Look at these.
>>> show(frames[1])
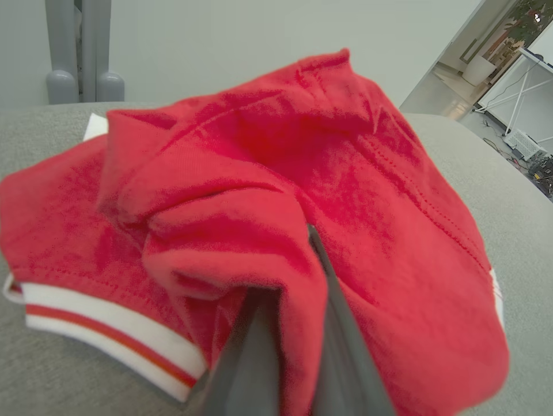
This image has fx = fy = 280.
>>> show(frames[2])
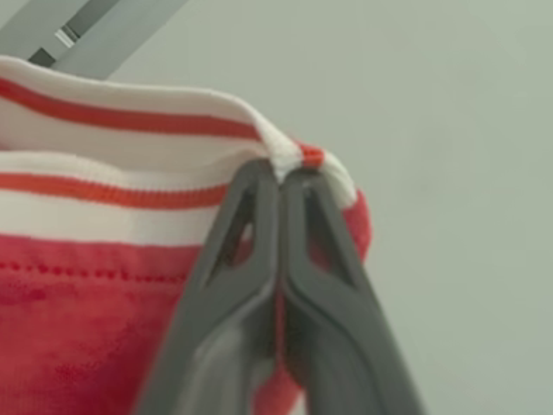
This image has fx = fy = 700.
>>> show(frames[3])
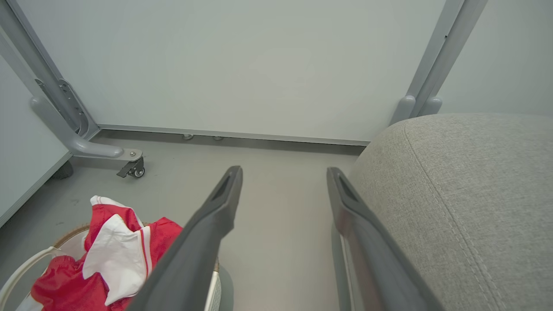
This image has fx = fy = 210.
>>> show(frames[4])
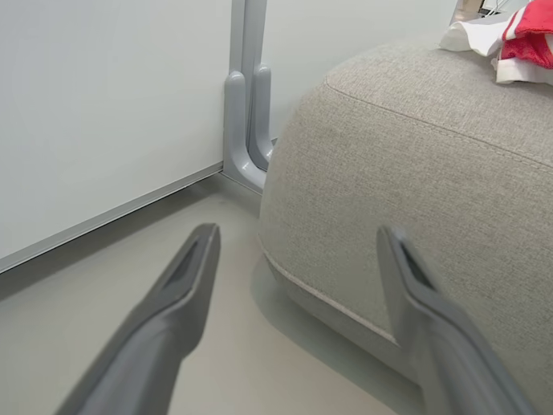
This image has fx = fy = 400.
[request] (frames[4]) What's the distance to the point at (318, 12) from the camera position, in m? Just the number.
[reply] 0.73
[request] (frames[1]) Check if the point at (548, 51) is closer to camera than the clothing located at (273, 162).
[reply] No.
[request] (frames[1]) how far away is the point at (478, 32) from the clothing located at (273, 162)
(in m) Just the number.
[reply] 4.70
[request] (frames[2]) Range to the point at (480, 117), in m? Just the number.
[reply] 0.80
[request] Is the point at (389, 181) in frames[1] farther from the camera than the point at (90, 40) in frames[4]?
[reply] No.
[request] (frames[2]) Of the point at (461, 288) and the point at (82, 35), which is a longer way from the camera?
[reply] point at (461, 288)
